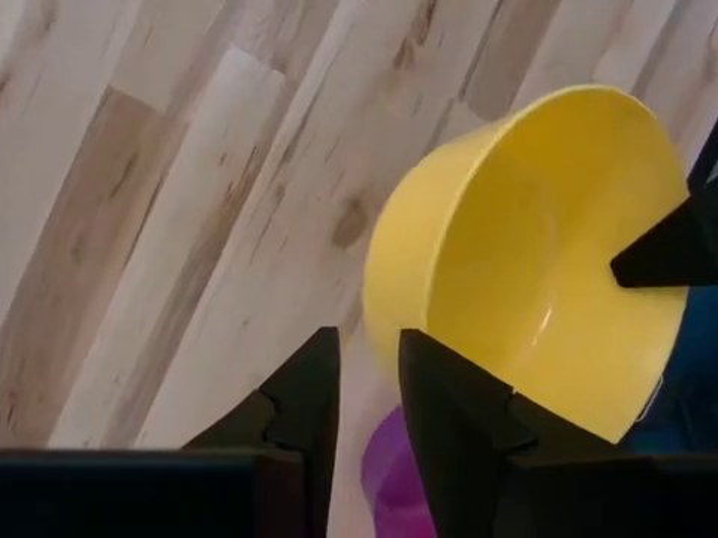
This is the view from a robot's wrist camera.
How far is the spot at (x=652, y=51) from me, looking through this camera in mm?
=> 378
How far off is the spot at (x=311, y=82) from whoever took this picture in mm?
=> 278
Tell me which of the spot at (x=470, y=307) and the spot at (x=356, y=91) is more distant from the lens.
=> spot at (x=356, y=91)
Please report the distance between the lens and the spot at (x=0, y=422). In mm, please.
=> 247
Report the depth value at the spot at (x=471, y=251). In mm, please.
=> 176
